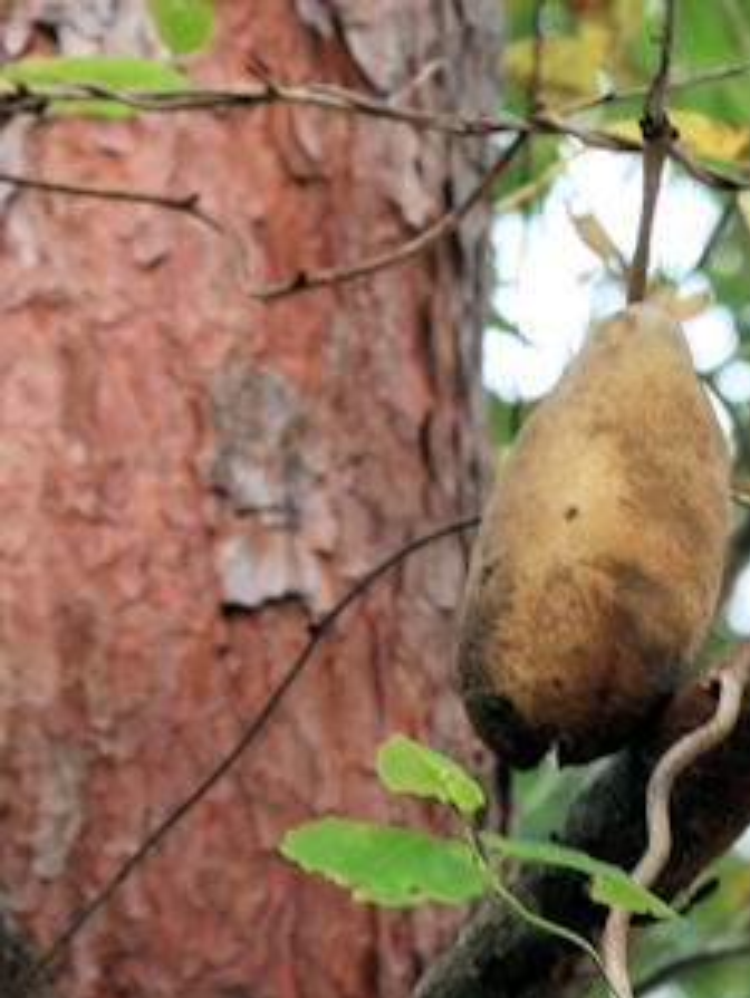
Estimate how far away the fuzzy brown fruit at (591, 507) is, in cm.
149.7
